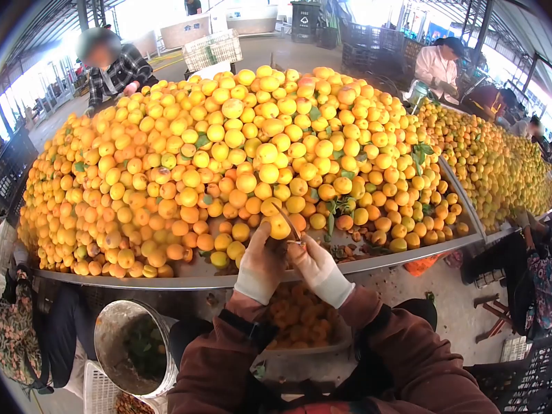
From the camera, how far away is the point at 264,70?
526 mm

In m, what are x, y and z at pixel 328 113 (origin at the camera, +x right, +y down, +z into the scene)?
(0.149, -0.271, 0.557)

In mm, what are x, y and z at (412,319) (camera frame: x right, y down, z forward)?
(225, 183, 263)

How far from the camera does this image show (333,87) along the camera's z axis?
0.56 metres

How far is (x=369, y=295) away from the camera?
0.30 m

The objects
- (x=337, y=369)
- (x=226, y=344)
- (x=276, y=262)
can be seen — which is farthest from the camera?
(x=337, y=369)

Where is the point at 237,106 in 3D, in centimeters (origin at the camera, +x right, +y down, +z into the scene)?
(-10.1, -25.8, 49.5)

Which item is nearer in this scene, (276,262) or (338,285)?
(338,285)

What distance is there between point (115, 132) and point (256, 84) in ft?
1.44

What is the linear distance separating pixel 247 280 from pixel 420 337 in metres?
0.31

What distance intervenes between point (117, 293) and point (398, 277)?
1404 millimetres

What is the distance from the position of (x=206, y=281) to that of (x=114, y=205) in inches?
13.39

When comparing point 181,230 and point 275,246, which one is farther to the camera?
point 181,230

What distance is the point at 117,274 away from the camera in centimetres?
41.4

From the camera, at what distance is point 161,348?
532 millimetres

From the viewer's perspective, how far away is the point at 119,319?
0.52 metres

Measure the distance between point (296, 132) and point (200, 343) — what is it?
1.764 feet

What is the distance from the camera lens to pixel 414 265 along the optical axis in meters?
0.79

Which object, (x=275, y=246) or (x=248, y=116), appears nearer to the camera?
(x=275, y=246)

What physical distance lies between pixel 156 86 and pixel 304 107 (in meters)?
0.60

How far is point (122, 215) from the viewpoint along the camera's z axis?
1.522 ft

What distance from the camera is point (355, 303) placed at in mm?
290

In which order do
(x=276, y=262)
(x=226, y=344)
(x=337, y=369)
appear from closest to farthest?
(x=226, y=344) < (x=276, y=262) < (x=337, y=369)
